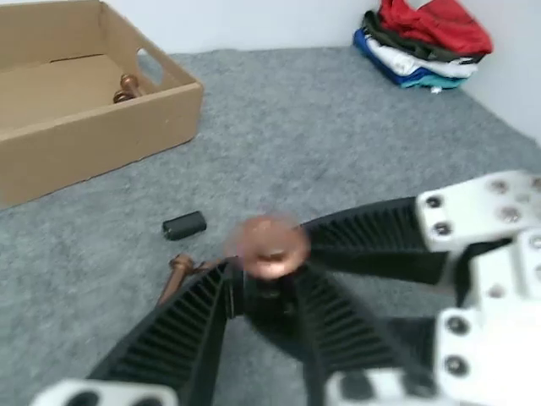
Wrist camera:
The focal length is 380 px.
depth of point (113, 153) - 33.7 cm.
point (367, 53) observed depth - 66.0 cm.
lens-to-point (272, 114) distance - 47.8 cm.
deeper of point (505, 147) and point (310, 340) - Point (505, 147).
